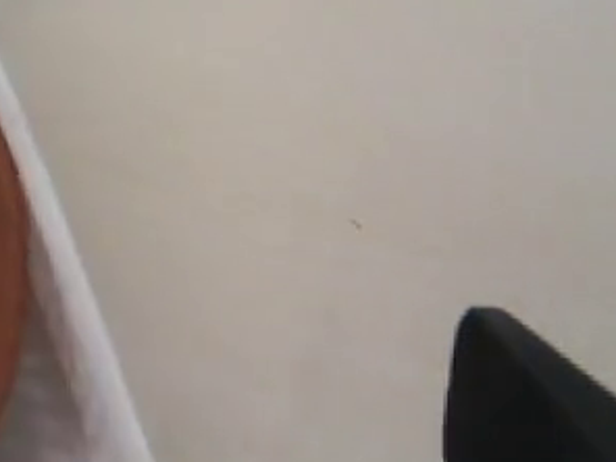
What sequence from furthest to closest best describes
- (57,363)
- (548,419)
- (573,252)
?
(573,252) → (57,363) → (548,419)

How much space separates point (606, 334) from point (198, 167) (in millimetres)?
130

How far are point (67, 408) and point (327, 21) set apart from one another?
0.495 ft

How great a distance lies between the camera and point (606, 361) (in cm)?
31.8

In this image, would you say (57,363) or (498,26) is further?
(498,26)

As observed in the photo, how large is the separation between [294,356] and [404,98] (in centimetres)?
9.2

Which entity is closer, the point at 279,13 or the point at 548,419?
the point at 548,419

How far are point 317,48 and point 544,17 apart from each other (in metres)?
0.079

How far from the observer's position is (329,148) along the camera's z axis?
327mm

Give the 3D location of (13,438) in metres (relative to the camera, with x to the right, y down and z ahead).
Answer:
(-0.081, 0.057, 0.282)

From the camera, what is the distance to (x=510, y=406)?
0.105 meters

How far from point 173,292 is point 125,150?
0.048 metres

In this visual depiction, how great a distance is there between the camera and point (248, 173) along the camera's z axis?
1.054 feet

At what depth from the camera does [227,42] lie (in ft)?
1.098

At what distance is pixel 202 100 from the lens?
1.072 feet

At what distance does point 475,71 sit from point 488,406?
0.806 ft

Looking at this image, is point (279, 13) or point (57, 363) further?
point (279, 13)

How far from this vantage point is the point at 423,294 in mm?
317

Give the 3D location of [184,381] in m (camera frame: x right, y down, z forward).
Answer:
(-0.036, 0.043, 0.298)

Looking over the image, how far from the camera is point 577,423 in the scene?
0.311 ft

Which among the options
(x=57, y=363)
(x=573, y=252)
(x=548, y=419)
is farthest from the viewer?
(x=573, y=252)

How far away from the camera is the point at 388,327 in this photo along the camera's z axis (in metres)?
0.312

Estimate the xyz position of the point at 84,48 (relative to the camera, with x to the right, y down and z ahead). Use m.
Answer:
(-0.073, -0.059, 0.327)
